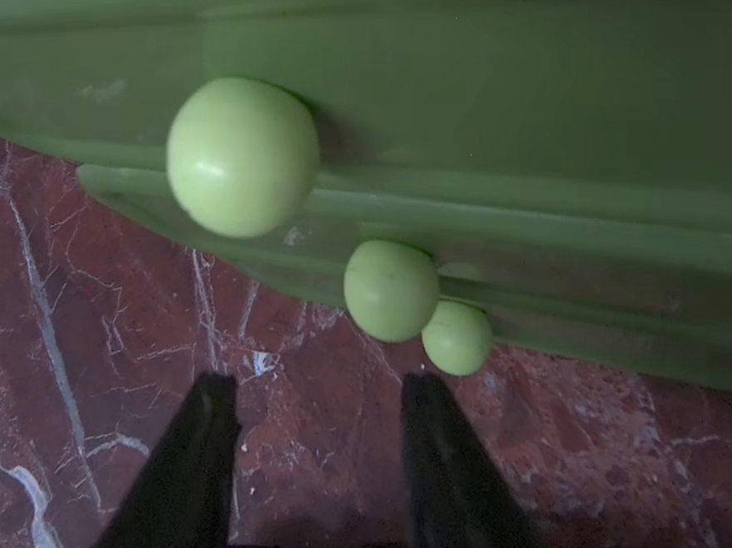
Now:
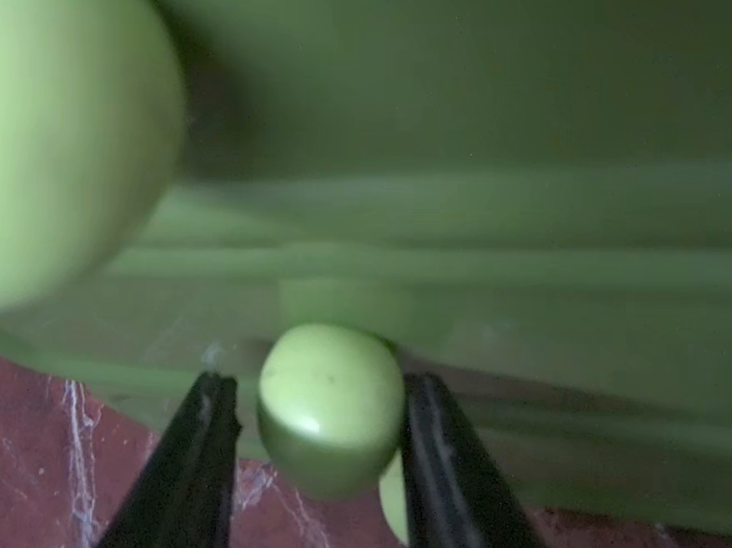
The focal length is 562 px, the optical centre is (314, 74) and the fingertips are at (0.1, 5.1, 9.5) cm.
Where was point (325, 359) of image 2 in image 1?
[387, 264]
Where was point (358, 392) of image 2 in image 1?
[408, 283]
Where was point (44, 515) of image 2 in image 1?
[180, 323]
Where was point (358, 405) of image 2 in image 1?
[407, 290]
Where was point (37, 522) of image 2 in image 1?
[176, 327]
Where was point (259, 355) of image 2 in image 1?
[347, 254]
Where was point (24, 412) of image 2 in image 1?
[157, 254]
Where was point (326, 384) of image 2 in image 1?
[387, 278]
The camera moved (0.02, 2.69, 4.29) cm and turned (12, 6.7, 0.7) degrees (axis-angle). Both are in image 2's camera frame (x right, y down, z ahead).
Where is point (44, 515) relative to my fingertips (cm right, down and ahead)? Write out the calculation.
Match in image 1: (180, 323)
Lens distortion: small
Without the rotation = (180, 323) rotated by (-12, -6.7, -0.7) degrees = (89, 497)
Disparity in x = 89 − 44 = 45 px
Pixels from centre = 89 − 314 = -225 px
Depth = (focal length × move right − pixels from centre × move ahead) ÷ disparity = (562 × 0.02 − (-225) × 4.29) ÷ 45 = (11.24 − (-965.25)) ÷ 45 = 976.49 ÷ 45 = 21.7 cm
Right of the camera ≈ -10.4 cm
Down from the camera ≈ 15.9 cm
From the fingertips = (right, down, depth) − fingertips = (-10.4, 15.9, 21.7) − (0.1, 5.1, 9.5) = (-10.5, 10.8, 12.2) cm
Between the fingers? no
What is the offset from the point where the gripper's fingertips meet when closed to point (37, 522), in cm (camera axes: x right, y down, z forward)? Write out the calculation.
Match in image 1: (176, 327)
Lens distortion: small
Without the rotation = (176, 327) rotated by (-12, -6.7, -0.7) degrees = (84, 503)
Disparity in x = 84 − 37 = 47 px
Pixels from centre = 84 − 314 = -230 px
Depth = (focal length × move right − pixels from centre × move ahead) ÷ disparity = (562 × 0.02 − (-230) × 4.29) ÷ 47 = (11.24 − (-986.7)) ÷ 47 = 997.94 ÷ 47 = 21.2 cm
Right of the camera ≈ -10.4 cm
Down from the camera ≈ 15.8 cm
From the fingertips = (right, down, depth) − fingertips = (-10.4, 15.8, 21.2) − (0.1, 5.1, 9.5) = (-10.5, 10.7, 11.7) cm
Between the fingers? no
